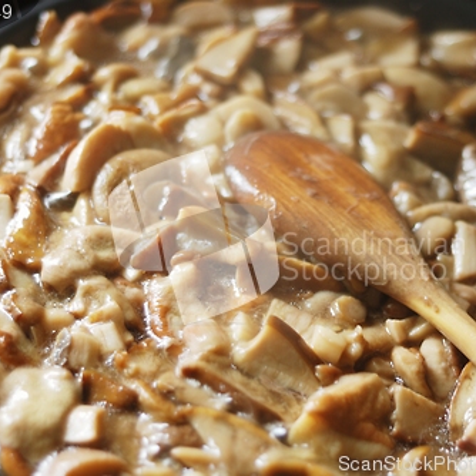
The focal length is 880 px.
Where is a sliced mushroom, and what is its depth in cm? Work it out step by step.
Location: (242, 389)
Opposite edges: (181, 362), (298, 415)
Span in pixels = √((298 - 181)² + (415 - 362)²) = 128 px
Real span ≈ 3.5 cm
Depth = focal length × real span / span in pixels = 880 × 3.5 / 128 = 24.1 cm
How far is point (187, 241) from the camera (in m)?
0.266
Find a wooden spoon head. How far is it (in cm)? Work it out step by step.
Location: (324, 204)
Opposite edges: (237, 143), (428, 278)
Span in pixels = √((428 - 237)² + (278 - 143)²) = 234 px
Real span ≈ 7.6 cm
Depth = focal length × real span / span in pixels = 880 × 7.6 / 234 = 28.6 cm
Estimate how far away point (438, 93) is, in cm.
33.7
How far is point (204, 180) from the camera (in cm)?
28.4
